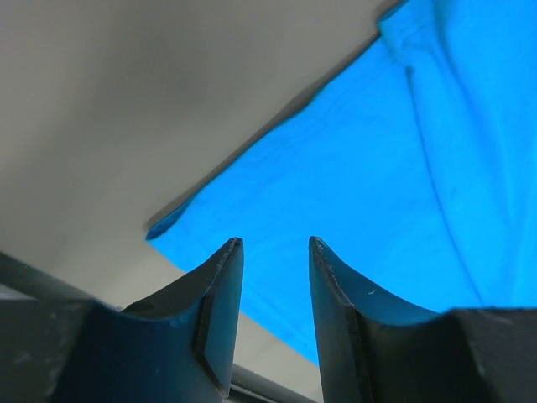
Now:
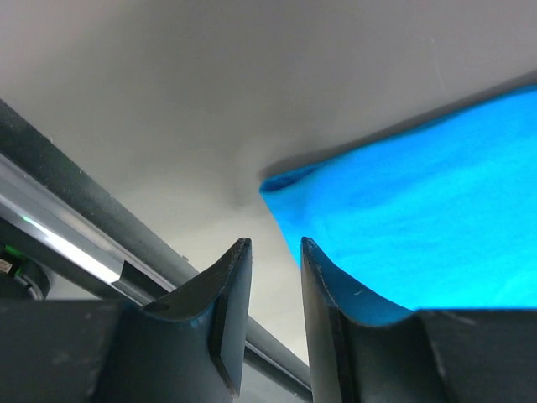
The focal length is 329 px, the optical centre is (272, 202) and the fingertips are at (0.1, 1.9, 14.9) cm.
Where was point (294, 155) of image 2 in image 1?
[167, 204]
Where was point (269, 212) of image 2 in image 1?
[159, 253]
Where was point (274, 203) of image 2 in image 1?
[162, 244]
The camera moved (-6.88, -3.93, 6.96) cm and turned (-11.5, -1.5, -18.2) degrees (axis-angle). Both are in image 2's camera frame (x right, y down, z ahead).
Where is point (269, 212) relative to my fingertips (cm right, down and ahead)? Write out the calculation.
Match in image 1: (159, 253)
Lens distortion: small
With the camera's turn undone = (159, 253) rotated by (11.5, 1.5, 18.2) degrees = (169, 151)
Shift in x = 169 - 269 = -100 px
Pixels from centre = 169 - 272 = -103 px
Depth = (focal length * move right - pixels from centre * move ahead) / shift = (329 * (-6.88) - (-103) * 6.96) / (-100) = (-2263.52 - (-716.88)) / (-100) = -1546.64 / (-100) = 15.5 cm
Right of the camera = (x - centre x) * depth / focal length = (269 - 272) * 15.5 / 329 = -0.1 cm
Down from the camera = (y - centre y) * depth / focal length = (212 - 202) * 15.5 / 329 = 0.5 cm
From the fingertips = (right, down, depth) - fingertips = (-0.1, 0.5, 15.5) - (0.1, 1.9, 14.9) = (-0.2, -1.4, 0.6) cm
If I closed now, would that point be between the fingertips? maybe
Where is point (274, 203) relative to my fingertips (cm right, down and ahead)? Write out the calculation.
Match in image 1: (162, 244)
Lens distortion: small
With the camera's turn undone = (162, 244) rotated by (11.5, 1.5, 18.2) degrees = (174, 144)
Shift in x = 174 - 274 = -100 px
Pixels from centre = 174 - 272 = -98 px
Depth = (focal length * move right - pixels from centre * move ahead) / shift = (329 * (-6.88) - (-98) * 6.96) / (-100) = (-2263.52 - (-682.08)) / (-100) = -1581.44 / (-100) = 15.8 cm
Right of the camera = (x - centre x) * depth / focal length = (274 - 272) * 15.8 / 329 = 0.1 cm
Down from the camera = (y - centre y) * depth / focal length = (203 - 202) * 15.8 / 329 = 0.0 cm
From the fingertips = (right, down, depth) - fingertips = (0.1, 0.0, 15.8) - (0.1, 1.9, 14.9) = (0.0, -1.9, 0.9) cm
If I closed now, would that point be between the fingertips? no
